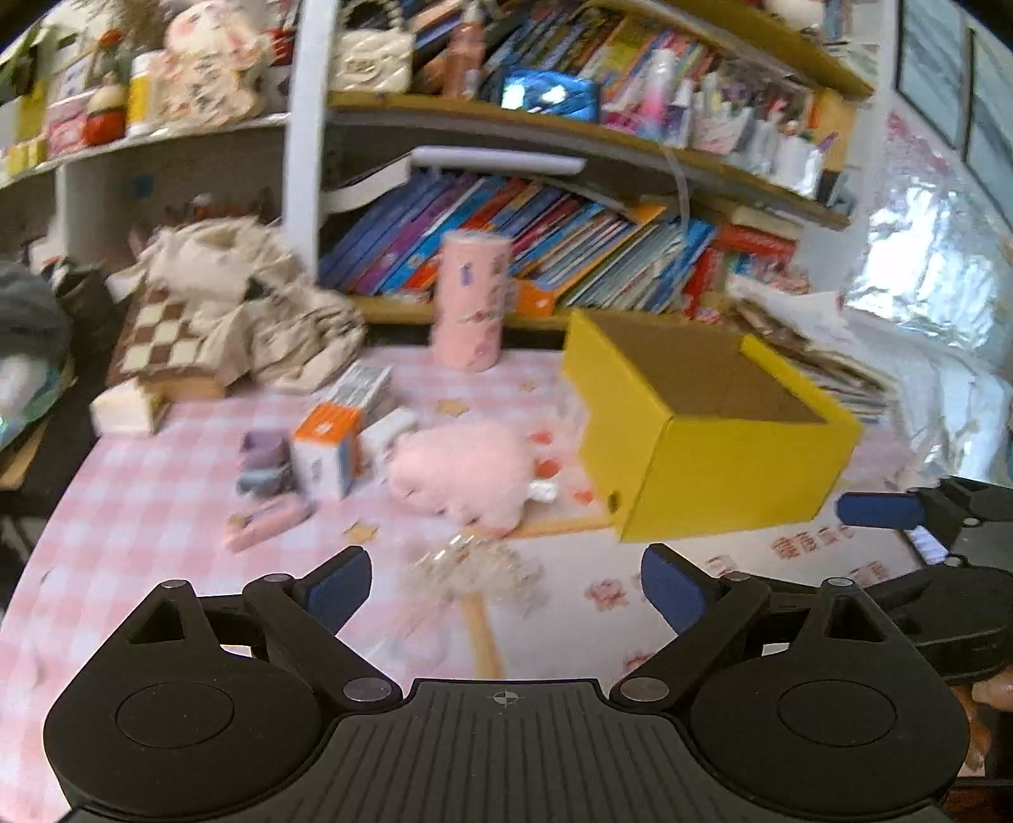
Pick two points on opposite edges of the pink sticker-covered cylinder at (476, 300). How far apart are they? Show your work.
True span ≈ 8.4 cm
Opposite edges: (435, 296), (504, 304)
Apparent span = sqrt((504 - 435)^2 + (304 - 296)^2) = 69 px
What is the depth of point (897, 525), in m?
0.18
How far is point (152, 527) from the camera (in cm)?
29.3
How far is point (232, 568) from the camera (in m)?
0.28
